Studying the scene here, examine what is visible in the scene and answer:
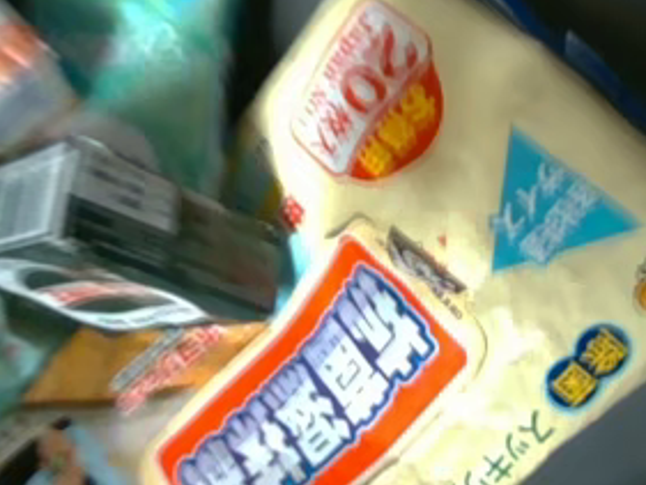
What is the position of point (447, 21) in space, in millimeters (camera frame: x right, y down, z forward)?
(28, -50, 176)

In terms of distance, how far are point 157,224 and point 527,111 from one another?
86mm

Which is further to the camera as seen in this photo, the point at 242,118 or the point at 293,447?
the point at 242,118

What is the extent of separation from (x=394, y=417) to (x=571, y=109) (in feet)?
0.261

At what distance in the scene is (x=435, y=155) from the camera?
6.96 inches

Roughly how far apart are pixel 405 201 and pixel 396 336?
0.032 meters

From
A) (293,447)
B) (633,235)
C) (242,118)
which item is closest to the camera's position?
(633,235)

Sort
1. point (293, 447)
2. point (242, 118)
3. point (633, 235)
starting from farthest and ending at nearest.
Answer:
point (242, 118)
point (293, 447)
point (633, 235)

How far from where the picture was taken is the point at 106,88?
188 millimetres

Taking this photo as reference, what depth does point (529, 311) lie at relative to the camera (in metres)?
0.165

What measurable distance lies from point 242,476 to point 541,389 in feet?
0.255

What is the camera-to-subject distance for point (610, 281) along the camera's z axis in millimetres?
161

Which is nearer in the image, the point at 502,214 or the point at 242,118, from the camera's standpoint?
the point at 502,214

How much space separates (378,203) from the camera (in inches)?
7.17

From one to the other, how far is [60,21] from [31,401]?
10.6 centimetres

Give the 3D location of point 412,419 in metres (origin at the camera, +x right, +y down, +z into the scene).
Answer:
(0.021, 0.041, 0.172)

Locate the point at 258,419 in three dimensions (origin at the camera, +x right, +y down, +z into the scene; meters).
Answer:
(-0.017, 0.046, 0.190)

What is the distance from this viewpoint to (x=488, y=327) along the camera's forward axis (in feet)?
0.548

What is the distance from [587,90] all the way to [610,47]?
40mm

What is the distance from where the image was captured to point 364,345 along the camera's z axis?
0.180 m

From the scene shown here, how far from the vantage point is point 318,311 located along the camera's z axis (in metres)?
0.187

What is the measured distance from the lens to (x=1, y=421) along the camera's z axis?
21.2cm

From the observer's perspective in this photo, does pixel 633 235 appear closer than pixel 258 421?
Yes
